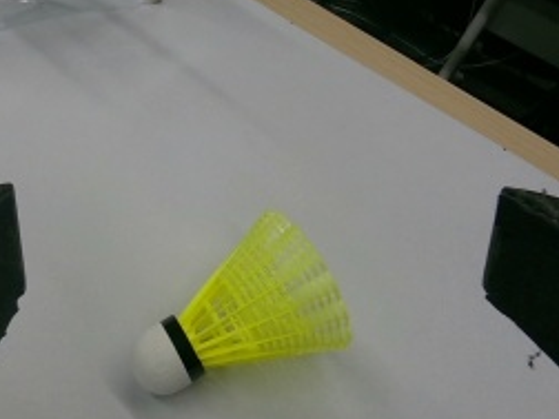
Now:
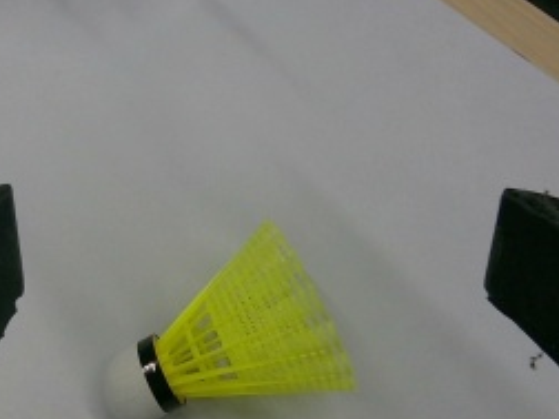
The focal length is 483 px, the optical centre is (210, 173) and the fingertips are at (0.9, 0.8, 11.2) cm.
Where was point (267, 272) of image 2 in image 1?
[272, 245]
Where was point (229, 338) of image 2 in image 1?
[245, 303]
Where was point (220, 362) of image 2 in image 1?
[237, 325]
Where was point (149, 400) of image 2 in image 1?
[177, 364]
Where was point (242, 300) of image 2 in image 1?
[255, 270]
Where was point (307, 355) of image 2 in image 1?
[313, 312]
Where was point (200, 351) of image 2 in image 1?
[219, 316]
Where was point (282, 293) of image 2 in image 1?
[290, 261]
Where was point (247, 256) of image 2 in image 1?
[252, 239]
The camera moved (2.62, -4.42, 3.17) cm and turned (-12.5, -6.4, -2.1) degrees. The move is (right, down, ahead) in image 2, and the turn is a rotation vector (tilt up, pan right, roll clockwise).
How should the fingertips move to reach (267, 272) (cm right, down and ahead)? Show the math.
Same point in image 1: (272, 245)
Lens distortion: small
Without the rotation = (272, 245) rotated by (12.5, 6.4, 2.1) degrees = (326, 143)
Shift in y = 143 - 272 = -129 px
Pixels from centre = 143 - 173 = -30 px
Depth = (focal length * move down - pixels from centre * move ahead) / shift = (483 * (-4.42) - (-30) * 3.17) / (-129) = (-2134.86 - (-95.1)) / (-129) = -2039.76 / (-129) = 15.8 cm
Right of the camera = (x - centre x) * depth / focal length = (267 - 210) * 15.8 / 483 = 1.9 cm
Down from the camera = (y - centre y) * depth / focal length = (272 - 173) * 15.8 / 483 = 3.2 cm
Offset = (right, down, depth) - fingertips = (1.9, 3.2, 15.8) - (0.9, 0.8, 11.2) = (1.0, 2.4, 4.6) cm
If I closed now, would that point be between the fingertips? no
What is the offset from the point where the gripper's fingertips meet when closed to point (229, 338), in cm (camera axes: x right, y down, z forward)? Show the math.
Same point in image 1: (245, 303)
Lens distortion: small
Without the rotation = (245, 303) rotated by (12.5, 6.4, 2.1) degrees = (295, 198)
Shift in y = 198 - 338 = -140 px
Pixels from centre = 198 - 173 = 25 px
Depth = (focal length * move down - pixels from centre * move ahead) / shift = (483 * (-4.42) - 25 * 3.17) / (-140) = (-2134.86 - 79.25) / (-140) = -2214.11 / (-140) = 15.8 cm
Right of the camera = (x - centre x) * depth / focal length = (229 - 210) * 15.8 / 483 = 0.6 cm
Down from the camera = (y - centre y) * depth / focal length = (338 - 173) * 15.8 / 483 = 5.4 cm
Offset = (right, down, depth) - fingertips = (0.6, 5.4, 15.8) - (0.9, 0.8, 11.2) = (-0.3, 4.6, 4.6) cm
If I closed now, would that point be between the fingertips? no
